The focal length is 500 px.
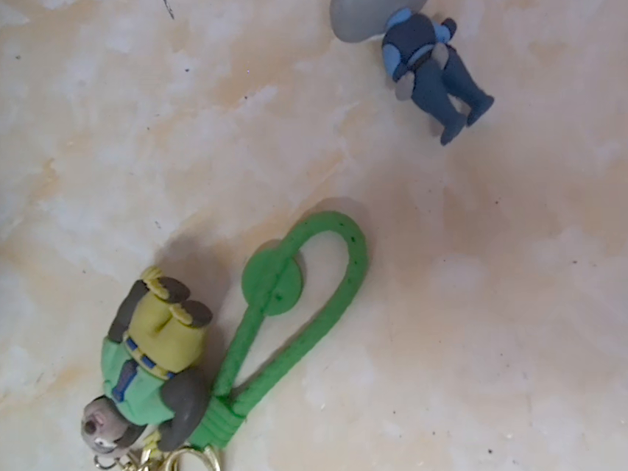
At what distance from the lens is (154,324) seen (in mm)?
172

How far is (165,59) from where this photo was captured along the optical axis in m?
0.205

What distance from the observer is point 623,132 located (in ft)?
0.487

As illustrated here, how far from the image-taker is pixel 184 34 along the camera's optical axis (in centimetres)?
20.4

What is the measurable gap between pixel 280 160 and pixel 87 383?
112 millimetres

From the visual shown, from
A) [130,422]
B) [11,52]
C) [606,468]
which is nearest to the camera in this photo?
[606,468]

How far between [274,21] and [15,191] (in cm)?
12.5

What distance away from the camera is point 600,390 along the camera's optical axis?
5.60 inches

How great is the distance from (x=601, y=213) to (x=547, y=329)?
38 millimetres

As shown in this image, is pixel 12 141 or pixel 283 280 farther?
pixel 12 141

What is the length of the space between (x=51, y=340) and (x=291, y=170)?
11.7 cm

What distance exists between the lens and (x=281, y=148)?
0.610 ft

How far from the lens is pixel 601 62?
0.502 ft

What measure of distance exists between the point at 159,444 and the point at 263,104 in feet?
0.387

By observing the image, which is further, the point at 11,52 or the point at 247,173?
the point at 11,52

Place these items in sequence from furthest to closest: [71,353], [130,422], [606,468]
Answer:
[71,353] > [130,422] > [606,468]

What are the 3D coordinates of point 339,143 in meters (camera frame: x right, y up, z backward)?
(0.010, 0.030, -0.179)

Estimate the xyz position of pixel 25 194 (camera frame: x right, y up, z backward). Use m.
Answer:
(-0.115, 0.014, -0.220)

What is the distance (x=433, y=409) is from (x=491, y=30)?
0.393 ft

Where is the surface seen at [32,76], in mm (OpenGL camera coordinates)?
(-112, 58, -225)

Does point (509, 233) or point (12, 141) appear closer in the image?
point (509, 233)

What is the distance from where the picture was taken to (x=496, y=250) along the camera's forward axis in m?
0.157

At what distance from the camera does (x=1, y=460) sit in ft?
0.698
